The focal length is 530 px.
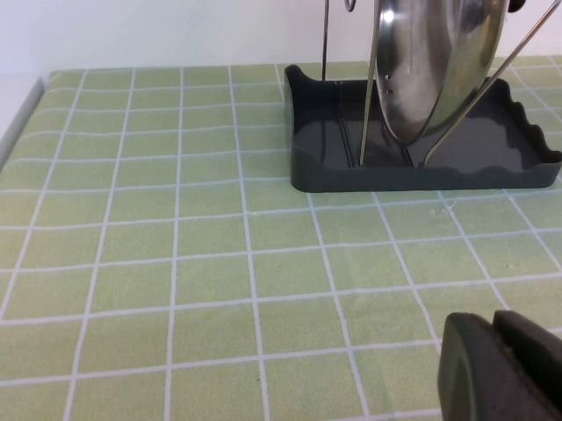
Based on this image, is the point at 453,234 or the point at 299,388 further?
the point at 453,234

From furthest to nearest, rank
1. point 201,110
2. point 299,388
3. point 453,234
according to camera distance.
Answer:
point 201,110 → point 453,234 → point 299,388

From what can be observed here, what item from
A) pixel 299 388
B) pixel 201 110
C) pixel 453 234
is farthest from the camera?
pixel 201 110

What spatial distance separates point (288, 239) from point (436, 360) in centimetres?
13.2

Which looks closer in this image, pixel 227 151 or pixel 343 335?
pixel 343 335

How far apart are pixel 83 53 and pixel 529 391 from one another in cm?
61.4

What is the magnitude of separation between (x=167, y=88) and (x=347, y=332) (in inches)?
14.45

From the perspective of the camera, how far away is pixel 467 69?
33.7 cm

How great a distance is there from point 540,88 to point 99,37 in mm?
479

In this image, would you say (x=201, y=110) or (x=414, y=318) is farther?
(x=201, y=110)

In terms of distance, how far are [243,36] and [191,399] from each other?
0.43 m

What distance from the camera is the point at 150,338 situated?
0.32 metres

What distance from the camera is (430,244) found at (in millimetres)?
376

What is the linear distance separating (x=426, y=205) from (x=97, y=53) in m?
0.41

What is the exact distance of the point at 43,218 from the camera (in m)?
0.40

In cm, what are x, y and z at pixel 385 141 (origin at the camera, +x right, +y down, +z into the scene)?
(9.9, -7.0, 48.7)

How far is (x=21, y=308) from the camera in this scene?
1.100 feet

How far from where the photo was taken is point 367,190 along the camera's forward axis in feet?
1.39

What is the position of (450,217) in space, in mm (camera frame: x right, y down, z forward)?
(130, 0, 398)

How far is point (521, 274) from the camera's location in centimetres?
35.2

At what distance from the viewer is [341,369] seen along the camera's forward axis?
0.30 meters

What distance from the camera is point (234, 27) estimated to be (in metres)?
0.59

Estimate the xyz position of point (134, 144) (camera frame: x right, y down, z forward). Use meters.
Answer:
(-0.131, -0.067, 0.486)
